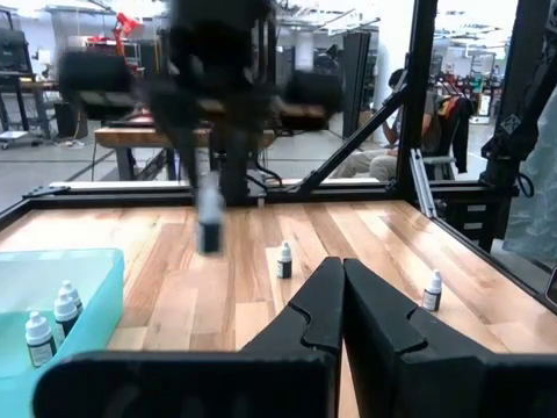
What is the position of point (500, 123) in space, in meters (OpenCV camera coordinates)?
(0.516, -0.198, 0.826)

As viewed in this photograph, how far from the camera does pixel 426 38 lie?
2.293 feet

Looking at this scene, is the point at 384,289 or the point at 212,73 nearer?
the point at 384,289

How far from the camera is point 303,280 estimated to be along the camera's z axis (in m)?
0.482

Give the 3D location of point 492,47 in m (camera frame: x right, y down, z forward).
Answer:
(2.204, -1.670, 3.671)

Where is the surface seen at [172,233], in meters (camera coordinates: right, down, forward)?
(-0.173, 0.041, 0.635)

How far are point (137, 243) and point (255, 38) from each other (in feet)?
1.435

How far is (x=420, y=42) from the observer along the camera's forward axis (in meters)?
0.702

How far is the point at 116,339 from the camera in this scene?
0.384 m

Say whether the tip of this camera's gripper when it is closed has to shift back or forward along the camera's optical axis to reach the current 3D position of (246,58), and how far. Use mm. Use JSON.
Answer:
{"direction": "forward", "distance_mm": 150}

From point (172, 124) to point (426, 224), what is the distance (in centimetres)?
54.1

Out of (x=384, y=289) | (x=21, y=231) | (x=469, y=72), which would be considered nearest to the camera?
(x=384, y=289)

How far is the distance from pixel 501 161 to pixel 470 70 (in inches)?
139.43

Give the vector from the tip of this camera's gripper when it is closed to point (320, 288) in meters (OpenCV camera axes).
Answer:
(-0.011, -0.003, -0.026)

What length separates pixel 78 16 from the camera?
12.534 feet

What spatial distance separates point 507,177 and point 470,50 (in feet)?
11.732

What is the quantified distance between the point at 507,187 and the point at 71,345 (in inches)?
35.27

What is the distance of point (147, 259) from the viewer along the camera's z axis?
21.66 inches

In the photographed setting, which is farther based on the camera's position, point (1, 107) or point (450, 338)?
point (1, 107)

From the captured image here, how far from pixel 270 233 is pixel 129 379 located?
594 millimetres

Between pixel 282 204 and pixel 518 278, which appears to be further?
pixel 282 204

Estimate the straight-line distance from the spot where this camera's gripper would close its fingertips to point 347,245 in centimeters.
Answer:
48.0

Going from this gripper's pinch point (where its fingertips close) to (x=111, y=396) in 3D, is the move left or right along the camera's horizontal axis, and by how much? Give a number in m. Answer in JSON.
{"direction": "left", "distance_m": 0.036}

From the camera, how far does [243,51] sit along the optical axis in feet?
0.841

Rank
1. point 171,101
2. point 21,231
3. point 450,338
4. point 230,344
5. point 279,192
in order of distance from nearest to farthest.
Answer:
point 450,338
point 171,101
point 230,344
point 21,231
point 279,192

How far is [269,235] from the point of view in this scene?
62.3 cm

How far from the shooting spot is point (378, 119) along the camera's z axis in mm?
743
